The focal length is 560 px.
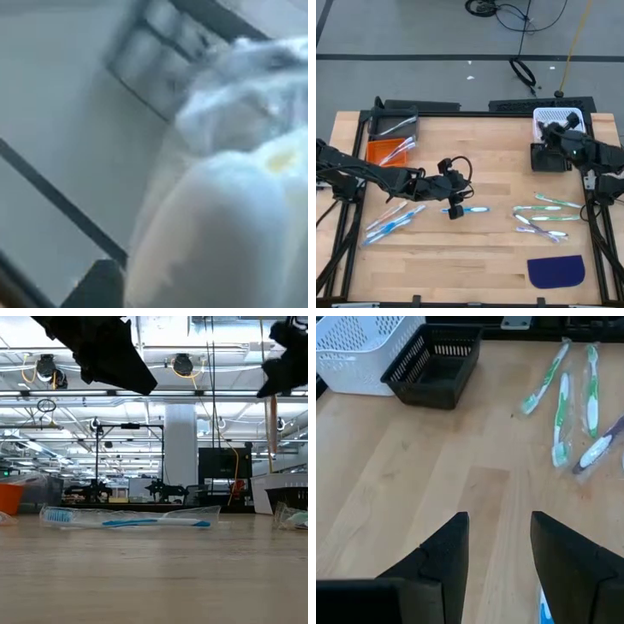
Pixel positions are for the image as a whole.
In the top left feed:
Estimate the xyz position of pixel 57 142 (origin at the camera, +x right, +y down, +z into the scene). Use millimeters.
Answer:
(-380, -43, 2159)

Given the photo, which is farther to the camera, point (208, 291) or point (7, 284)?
point (7, 284)

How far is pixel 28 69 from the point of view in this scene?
8.149ft

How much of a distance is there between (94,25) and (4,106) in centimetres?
125.9

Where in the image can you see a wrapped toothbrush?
[255, 234]

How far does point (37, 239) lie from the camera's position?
1.692 m

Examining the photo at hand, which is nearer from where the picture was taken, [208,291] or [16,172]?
[208,291]

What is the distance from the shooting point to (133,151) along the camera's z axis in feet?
7.870

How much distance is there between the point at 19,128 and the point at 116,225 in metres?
0.545

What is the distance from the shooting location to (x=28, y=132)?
211.1 cm

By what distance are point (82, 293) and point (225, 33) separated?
2.697m

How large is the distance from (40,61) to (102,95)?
33.6cm

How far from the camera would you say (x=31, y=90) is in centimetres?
236.7

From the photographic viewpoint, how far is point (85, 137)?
228.4 cm

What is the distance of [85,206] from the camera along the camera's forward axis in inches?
76.15

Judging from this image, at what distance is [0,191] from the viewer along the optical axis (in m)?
1.784

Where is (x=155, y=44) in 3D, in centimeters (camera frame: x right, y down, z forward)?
(-1.0, -61.5, 322.6)
